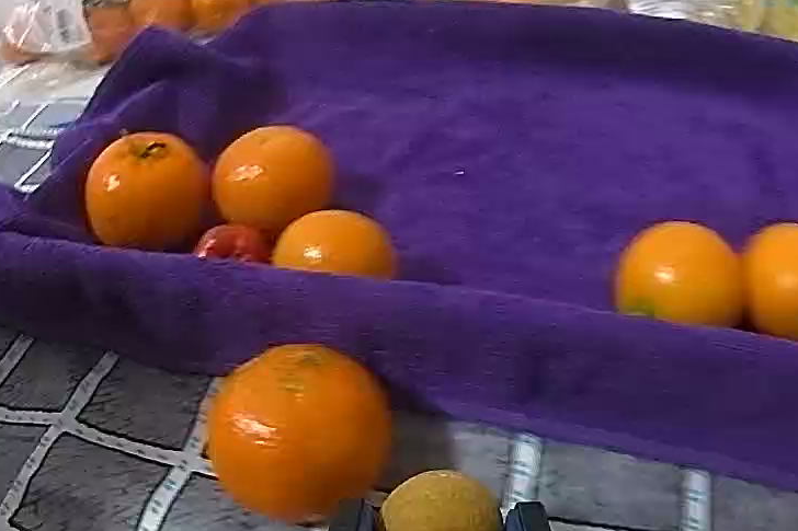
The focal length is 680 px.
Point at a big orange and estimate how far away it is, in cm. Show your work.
Position in the image: (301, 417)
Opposite edges: (207, 433), (390, 433)
Apparent size = 390 - 207 = 183 px
Actual size ~ 4.0 cm
Distance from the camera = focal length * actual size / apparent size = 680 * 4.0 / 183 = 14.9 cm
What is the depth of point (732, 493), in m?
0.149
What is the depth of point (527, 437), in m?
0.162
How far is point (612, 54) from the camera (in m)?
0.279
